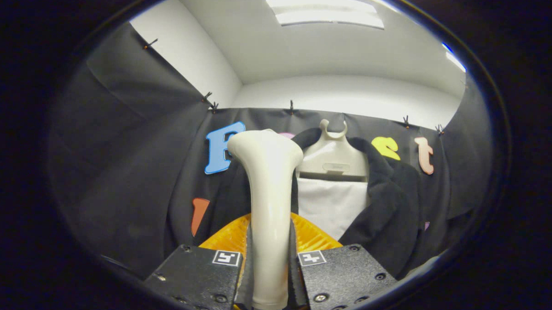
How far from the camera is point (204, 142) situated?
2.786 feet

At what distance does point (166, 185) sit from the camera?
1.939 feet

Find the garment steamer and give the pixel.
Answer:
(266, 202)

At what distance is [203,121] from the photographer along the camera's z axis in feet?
3.003

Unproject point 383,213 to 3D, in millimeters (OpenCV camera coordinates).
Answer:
(149, 93, 146)

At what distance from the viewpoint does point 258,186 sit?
12.3 cm

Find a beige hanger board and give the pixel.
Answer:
(332, 160)

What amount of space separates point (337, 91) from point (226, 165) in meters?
1.511

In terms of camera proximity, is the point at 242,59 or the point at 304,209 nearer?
the point at 304,209

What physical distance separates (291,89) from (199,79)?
1.129 metres

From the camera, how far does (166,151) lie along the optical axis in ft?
2.055

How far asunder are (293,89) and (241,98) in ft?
2.441

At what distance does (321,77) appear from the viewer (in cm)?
166.7

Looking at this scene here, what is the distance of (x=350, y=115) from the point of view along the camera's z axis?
0.799 m

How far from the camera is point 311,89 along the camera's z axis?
157.3 centimetres

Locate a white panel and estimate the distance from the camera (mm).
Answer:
(331, 209), 191 mm

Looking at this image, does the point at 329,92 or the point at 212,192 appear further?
the point at 329,92

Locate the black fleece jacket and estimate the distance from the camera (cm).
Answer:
(388, 202), 15.4 cm

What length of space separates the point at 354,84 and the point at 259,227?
1.979m

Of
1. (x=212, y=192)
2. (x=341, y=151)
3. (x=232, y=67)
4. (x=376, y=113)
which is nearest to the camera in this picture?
(x=341, y=151)

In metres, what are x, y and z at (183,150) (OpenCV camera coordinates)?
(-0.540, -0.032, 0.745)
